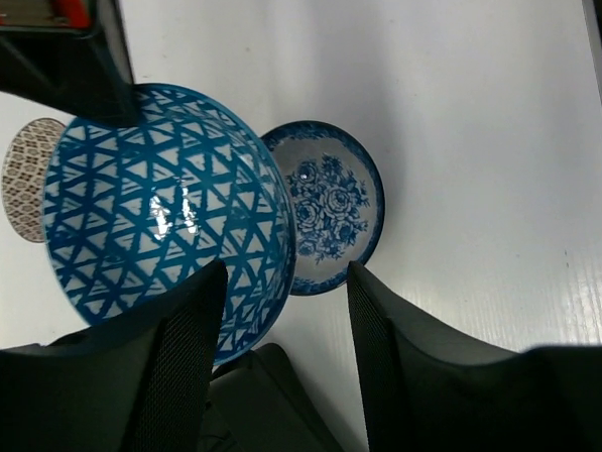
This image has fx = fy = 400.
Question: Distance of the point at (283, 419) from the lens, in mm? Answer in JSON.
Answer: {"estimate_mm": 266}

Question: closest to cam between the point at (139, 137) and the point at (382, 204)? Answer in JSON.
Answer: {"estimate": "point at (139, 137)"}

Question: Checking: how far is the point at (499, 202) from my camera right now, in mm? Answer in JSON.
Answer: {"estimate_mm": 268}

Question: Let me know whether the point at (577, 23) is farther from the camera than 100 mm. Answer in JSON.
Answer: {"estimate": true}

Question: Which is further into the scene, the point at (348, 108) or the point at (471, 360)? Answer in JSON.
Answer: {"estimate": "point at (348, 108)"}

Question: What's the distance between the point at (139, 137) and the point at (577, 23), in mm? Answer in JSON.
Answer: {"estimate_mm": 276}

